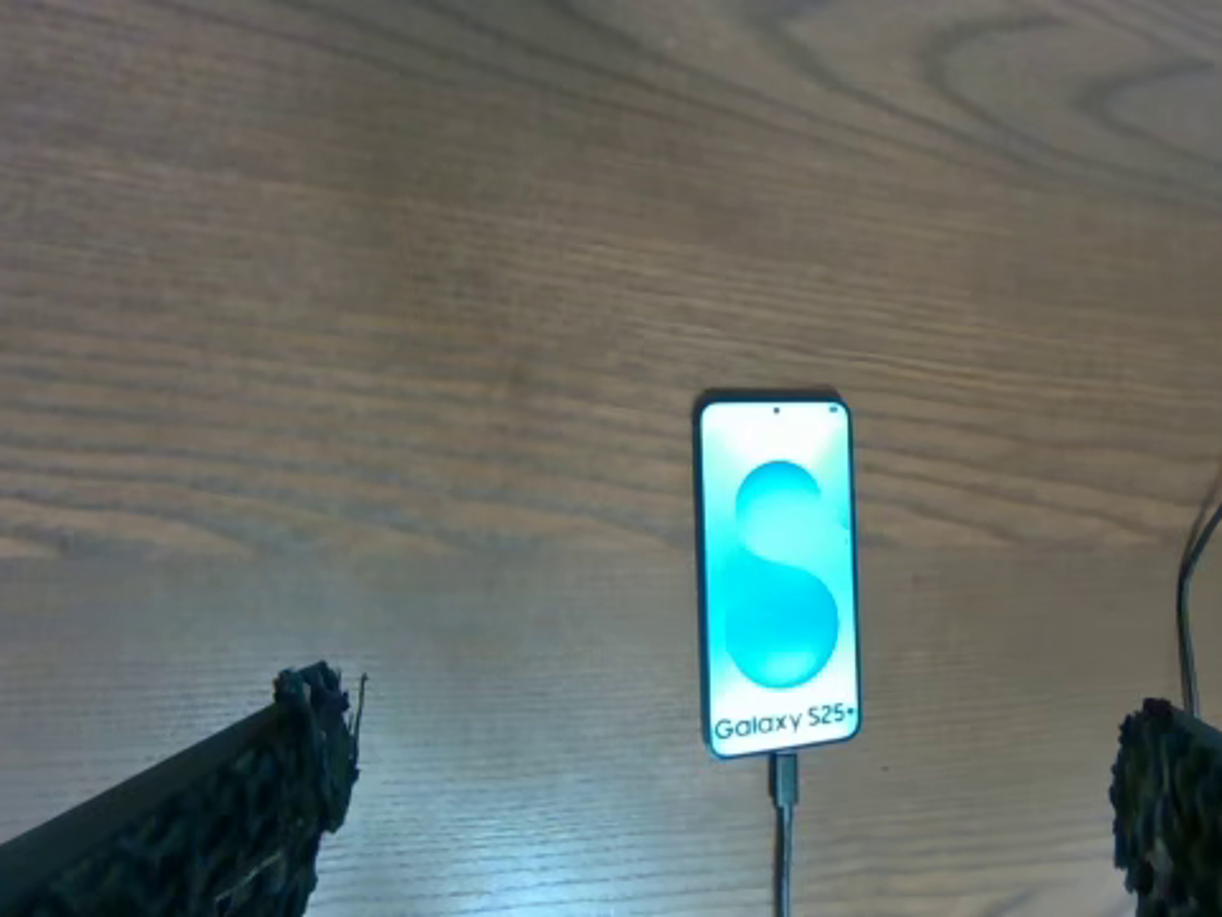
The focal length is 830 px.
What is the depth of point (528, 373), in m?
0.344
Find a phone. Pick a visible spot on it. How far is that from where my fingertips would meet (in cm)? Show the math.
Where the fingertips would meet: at (723, 752), depth ~ 9.5 cm
Phone: at (780, 640), depth ~ 37.1 cm
Ahead = object depth - fingertip depth = 37.1 - 9.5 = 27.6 cm
Right of the fingertips ~ 2.3 cm
Down from the fingertips ~ 4.7 cm
Straight-line distance = sqrt(ahead**2 + right**2 + down**2) = sqrt(27.6**2 + 2.3**2 + 4.7**2) = 28.1 cm
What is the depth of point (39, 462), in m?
0.283
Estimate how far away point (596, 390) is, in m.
0.354
